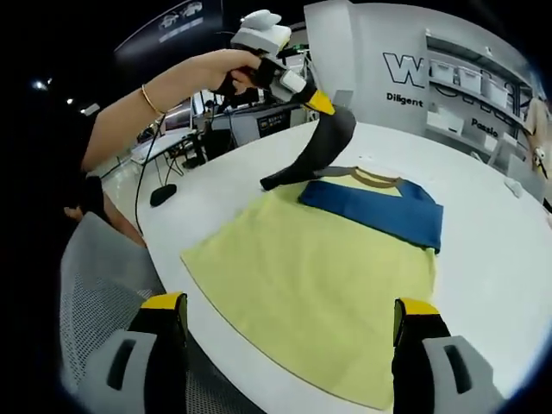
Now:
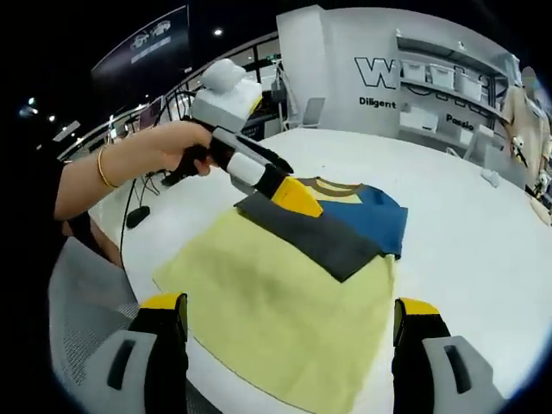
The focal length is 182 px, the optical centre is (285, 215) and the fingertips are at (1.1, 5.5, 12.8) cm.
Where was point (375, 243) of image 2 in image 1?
[415, 236]
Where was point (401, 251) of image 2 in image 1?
[440, 246]
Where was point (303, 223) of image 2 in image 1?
[343, 210]
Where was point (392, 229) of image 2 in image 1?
[430, 224]
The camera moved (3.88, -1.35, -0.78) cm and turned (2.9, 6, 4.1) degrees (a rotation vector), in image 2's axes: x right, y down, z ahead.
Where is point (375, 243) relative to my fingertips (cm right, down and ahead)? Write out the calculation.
In image 1: (415, 236)
Lens distortion: too large to triangulate
Depth by eye: about 26.9 cm
Right of the camera: about 14.7 cm
Down from the camera: about 4.5 cm
Offset = (right, down, depth) - fingertips = (14.7, 4.5, 26.9) - (1.1, 5.5, 12.8) = (13.6, -1.0, 14.1) cm
Would closing now pinch that exact spot? no
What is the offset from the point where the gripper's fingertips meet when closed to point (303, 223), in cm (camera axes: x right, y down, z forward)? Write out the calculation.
In image 1: (343, 210)
Lens distortion: too large to triangulate
Depth by eye: about 33.4 cm
Right of the camera = (x - centre x) * depth / focal length = (303 - 285) * 33.4 / 182 = 3.3 cm
Down from the camera = (y - centre y) * depth / focal length = (223 - 215) * 33.4 / 182 = 1.5 cm
Offset = (right, down, depth) - fingertips = (3.3, 1.5, 33.4) - (1.1, 5.5, 12.8) = (2.2, -4.0, 20.6) cm
Would closing now pinch that exact spot? no
